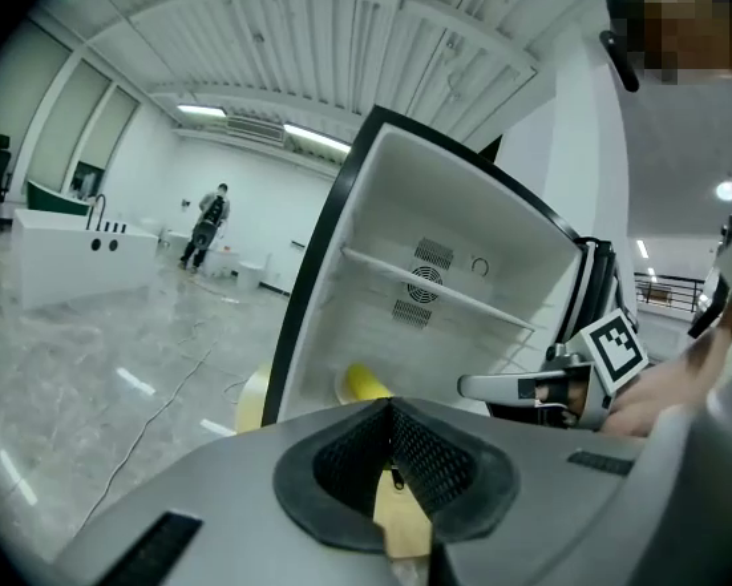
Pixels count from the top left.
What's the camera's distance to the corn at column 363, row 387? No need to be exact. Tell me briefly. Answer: Close to 0.34 m.
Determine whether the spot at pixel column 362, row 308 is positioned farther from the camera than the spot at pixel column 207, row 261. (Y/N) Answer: N
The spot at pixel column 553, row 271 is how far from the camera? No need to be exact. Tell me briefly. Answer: I'd estimate 0.28 m.
